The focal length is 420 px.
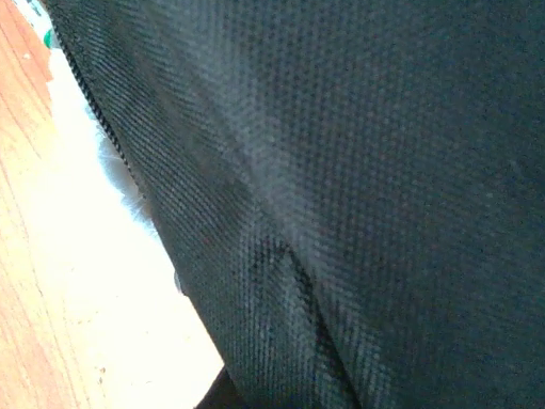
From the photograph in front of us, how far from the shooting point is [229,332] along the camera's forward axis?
0.070 meters

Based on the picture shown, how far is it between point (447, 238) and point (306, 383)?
29 millimetres

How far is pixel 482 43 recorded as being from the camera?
6.2 centimetres

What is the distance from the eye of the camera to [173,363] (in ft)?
0.534

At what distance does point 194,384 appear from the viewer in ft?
0.530

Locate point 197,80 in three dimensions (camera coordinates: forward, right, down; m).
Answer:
(0.060, -0.011, -0.018)

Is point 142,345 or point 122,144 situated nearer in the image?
point 122,144

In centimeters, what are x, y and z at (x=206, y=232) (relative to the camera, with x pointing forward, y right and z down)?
(6.9, -1.1, 0.5)

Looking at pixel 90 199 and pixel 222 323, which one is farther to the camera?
pixel 90 199

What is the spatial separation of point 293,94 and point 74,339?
15.6 centimetres

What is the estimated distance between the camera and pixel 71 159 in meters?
0.171

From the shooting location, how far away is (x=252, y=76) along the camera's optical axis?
5.8 centimetres

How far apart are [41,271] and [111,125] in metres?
0.123

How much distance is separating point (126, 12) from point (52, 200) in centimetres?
13.1

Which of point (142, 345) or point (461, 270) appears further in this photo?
point (142, 345)

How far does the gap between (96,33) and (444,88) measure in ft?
0.189

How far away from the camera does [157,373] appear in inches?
6.45

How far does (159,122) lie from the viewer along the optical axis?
69mm

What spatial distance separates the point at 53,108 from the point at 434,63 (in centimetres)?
15.9

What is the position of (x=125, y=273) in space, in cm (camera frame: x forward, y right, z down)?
(16.7, -5.8, 2.7)

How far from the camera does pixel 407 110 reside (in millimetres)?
60
